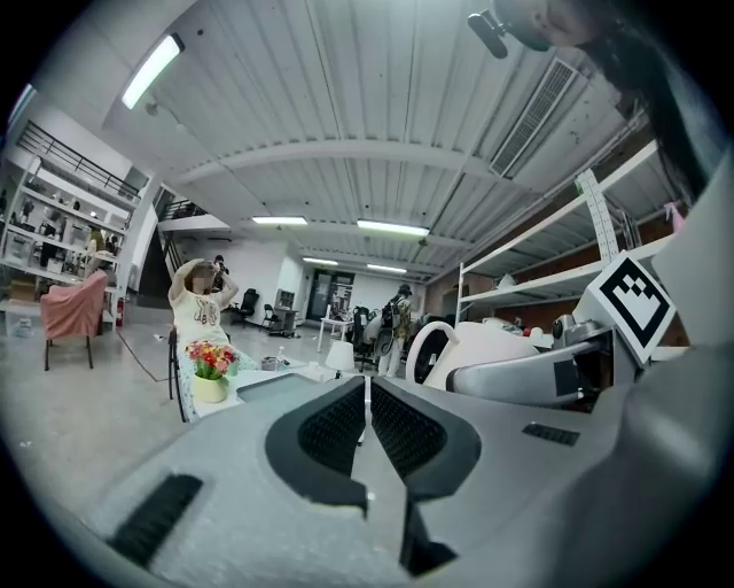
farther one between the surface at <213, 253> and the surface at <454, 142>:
The surface at <213, 253>
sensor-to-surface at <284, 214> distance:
3.56 meters
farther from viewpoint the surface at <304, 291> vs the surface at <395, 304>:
The surface at <304, 291>
